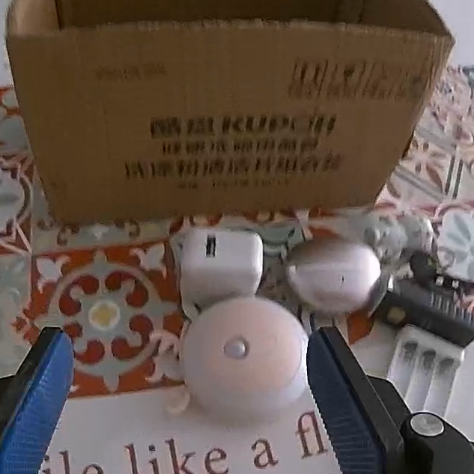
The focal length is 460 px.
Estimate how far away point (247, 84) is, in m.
0.221
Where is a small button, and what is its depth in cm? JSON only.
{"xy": [239, 351], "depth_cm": 22.8}
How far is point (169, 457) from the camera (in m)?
0.224
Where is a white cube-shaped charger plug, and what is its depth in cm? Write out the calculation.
Pixel: (222, 268)
Endpoints: (179, 269), (263, 269)
Size in the image = 263 - 179 = 84 px
True size ≈ 4.6 cm
Depth = focal length · true size / size in the image = 460 · 4.6 / 84 = 25.2 cm
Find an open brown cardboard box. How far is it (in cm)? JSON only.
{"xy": [218, 99], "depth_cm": 22.8}
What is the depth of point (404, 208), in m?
0.332
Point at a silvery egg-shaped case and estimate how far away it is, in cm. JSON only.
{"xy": [334, 277], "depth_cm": 26.3}
